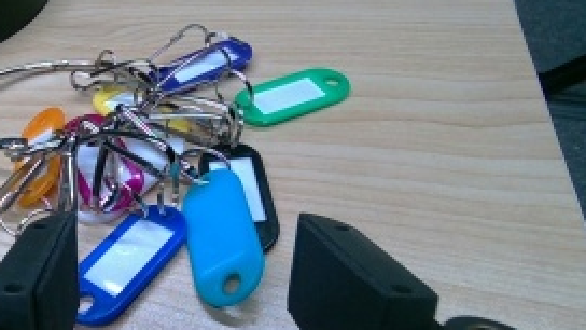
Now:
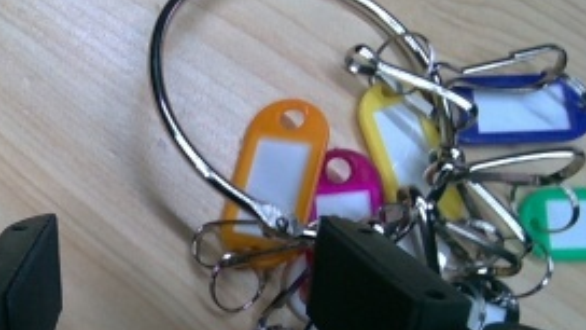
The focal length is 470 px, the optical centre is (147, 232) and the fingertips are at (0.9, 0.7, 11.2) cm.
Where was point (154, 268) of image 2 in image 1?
out of view
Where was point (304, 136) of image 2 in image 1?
[49, 122]
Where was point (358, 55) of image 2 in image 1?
[75, 76]
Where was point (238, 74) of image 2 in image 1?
[10, 122]
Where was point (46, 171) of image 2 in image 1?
out of view
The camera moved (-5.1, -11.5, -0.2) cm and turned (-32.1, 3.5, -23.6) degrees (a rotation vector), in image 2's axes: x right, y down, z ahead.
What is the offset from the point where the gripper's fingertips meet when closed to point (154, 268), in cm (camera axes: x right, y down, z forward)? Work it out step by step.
In image 1: out of view, so can't triangulate
Depth by eye ≈ 12.8 cm
Right of the camera = (x - centre x) * depth / focal length = (154 - 147) * 12.8 / 470 = 0.2 cm
Down from the camera = (y - centre y) * depth / focal length = (268 - 232) * 12.8 / 470 = 1.0 cm
From the fingertips = (right, down, depth) - fingertips = (0.2, 1.0, 12.8) - (0.9, 0.7, 11.2) = (-0.7, 0.3, 1.6) cm
Would the fingertips close on that exact spot? maybe
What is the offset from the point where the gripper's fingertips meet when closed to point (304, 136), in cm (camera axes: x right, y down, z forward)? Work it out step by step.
In image 1: (49, 122)
Lens distortion: small
With the camera's turn undone = (49, 122) rotated by (32.1, -3.5, 23.6) degrees = (117, -298)
Disparity in y = -298 - 136 = -434 px
Pixels from centre = -298 - 232 = -530 px
Depth = (focal length * move down - pixels from centre * move ahead) / disparity = (470 * (-11.5) - (-530) * (-0.2)) / (-434) = (-5405 - 106) / (-434) = -5511 / (-434) = 12.7 cm
Right of the camera = (x - centre x) * depth / focal length = (304 - 147) * 12.7 / 470 = 4.2 cm
Down from the camera = (y - centre y) * depth / focal length = (136 - 232) * 12.7 / 470 = -2.6 cm
From the fingertips = (right, down, depth) - fingertips = (4.2, -2.6, 12.7) - (0.9, 0.7, 11.2) = (3.3, -3.3, 1.5) cm
Would the fingertips close on that exact spot? no
